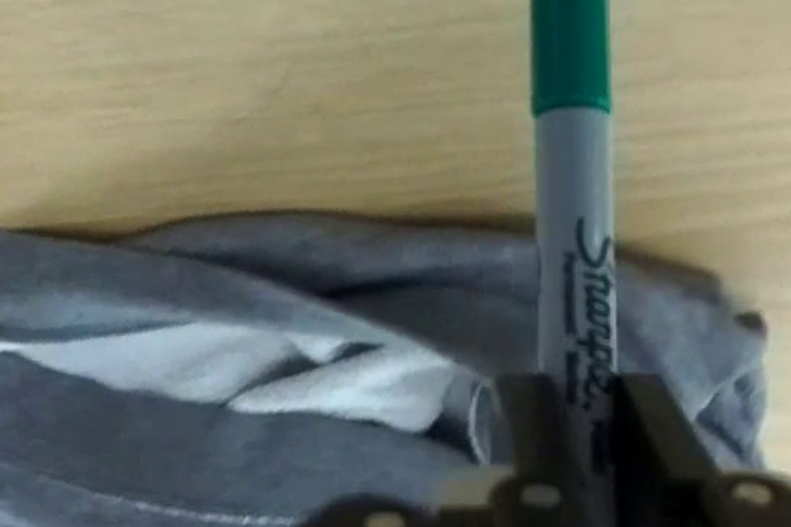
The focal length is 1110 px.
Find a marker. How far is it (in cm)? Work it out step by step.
Location: (580, 198)
Edge pixels: (535, 173), (612, 171)
Apparent size = sqrt((612 - 535)^2 + (173 - 171)^2) = 77 px
Physical size ≈ 1.2 cm
Depth = focal length * physical size / apparent size = 1110 * 1.2 / 77 = 17.3 cm
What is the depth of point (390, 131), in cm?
37.0
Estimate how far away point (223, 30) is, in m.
0.342
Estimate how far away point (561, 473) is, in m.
0.134
